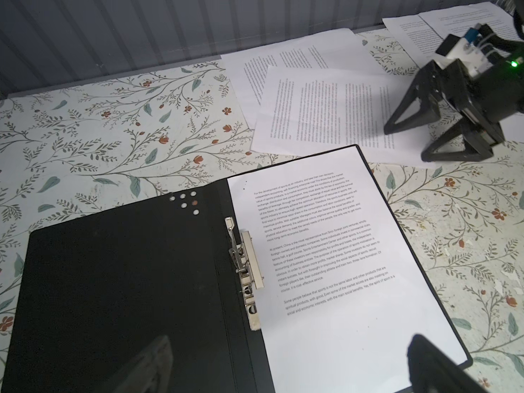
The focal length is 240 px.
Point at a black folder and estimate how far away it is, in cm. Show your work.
Position in the image: (135, 340)
Opposite edges: (17, 302), (247, 302)
Apparent size = 247 - 17 = 230 px
Real size: about 27.5 cm
Distance from the camera = focal length * real size / apparent size = 240 * 27.5 / 230 = 28.7 cm
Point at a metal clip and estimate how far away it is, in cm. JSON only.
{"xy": [242, 252], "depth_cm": 30.6}
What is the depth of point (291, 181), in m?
0.361
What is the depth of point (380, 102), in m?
0.442
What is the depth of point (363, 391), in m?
0.251
